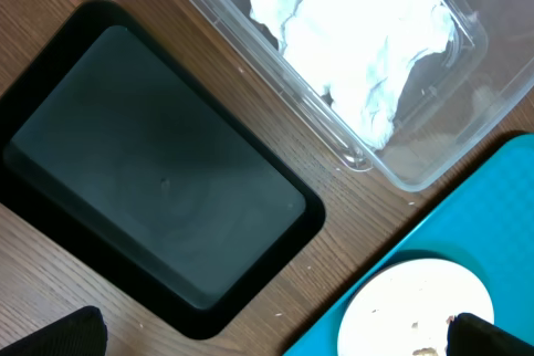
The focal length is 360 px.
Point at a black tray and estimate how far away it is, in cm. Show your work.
Position in the image: (155, 189)
Edges: (24, 73), (256, 294)
Span in pixels = √((256 − 24)² + (294 − 73)²) = 320 px
Physical span ≈ 29.5 cm
Depth = focal length × physical span / span in pixels = 360 × 29.5 / 320 = 33.2 cm
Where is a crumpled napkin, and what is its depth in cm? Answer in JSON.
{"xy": [367, 55], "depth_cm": 33.4}
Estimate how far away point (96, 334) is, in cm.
9.1
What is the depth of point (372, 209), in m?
0.385
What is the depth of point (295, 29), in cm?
31.5
